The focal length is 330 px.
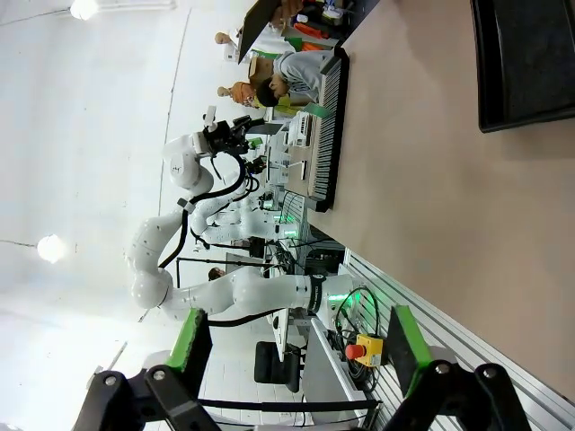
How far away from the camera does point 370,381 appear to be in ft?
2.768

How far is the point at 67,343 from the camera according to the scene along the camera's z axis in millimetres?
3403

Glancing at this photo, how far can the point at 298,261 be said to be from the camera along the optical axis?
217.9cm

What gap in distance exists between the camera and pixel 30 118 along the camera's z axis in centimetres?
423.0

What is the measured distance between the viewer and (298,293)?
1020 mm

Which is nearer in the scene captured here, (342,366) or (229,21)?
(342,366)

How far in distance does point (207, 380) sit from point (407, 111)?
3900 millimetres

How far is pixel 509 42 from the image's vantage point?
0.238 meters

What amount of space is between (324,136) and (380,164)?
1.321 feet

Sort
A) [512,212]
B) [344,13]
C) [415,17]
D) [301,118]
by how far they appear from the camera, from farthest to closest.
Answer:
[344,13]
[301,118]
[415,17]
[512,212]

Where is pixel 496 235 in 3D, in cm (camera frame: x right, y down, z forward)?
(21.3, 1.1, 28.5)

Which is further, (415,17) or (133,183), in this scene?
(133,183)

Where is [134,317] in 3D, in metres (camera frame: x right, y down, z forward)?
(-2.513, 1.501, 4.681)

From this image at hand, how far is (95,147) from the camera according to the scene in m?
4.752

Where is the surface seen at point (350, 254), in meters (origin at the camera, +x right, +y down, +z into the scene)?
(0.217, 0.105, 1.125)

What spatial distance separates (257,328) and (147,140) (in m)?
3.642

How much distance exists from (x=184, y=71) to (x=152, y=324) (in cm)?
418.2

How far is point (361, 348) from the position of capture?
77.5 centimetres

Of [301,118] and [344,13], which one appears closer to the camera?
[301,118]

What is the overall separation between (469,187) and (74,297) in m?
6.035

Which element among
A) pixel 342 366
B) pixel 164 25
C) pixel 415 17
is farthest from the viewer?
pixel 164 25

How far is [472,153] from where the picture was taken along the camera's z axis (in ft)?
1.088

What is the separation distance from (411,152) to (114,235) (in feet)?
18.871
